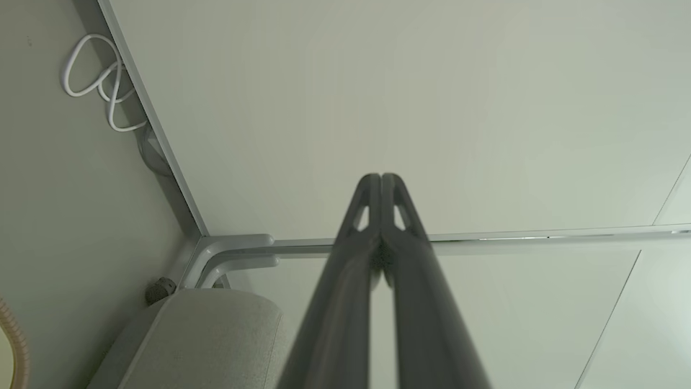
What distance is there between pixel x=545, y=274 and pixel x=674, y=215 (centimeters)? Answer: About 36.4 cm
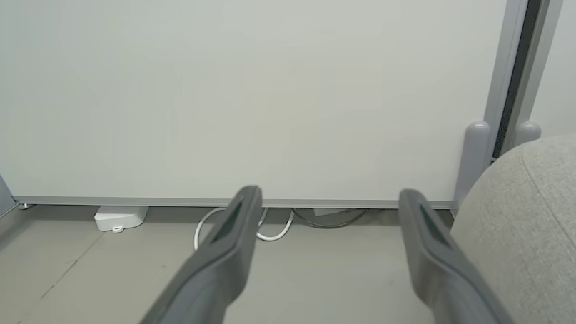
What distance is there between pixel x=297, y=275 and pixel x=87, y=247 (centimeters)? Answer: About 44.8 cm
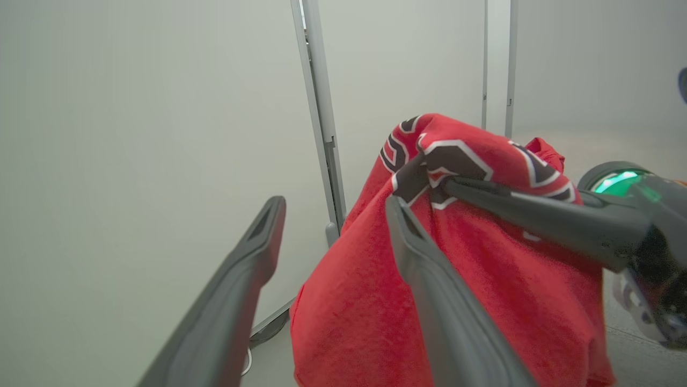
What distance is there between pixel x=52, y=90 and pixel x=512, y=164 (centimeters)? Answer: About 60.9 cm
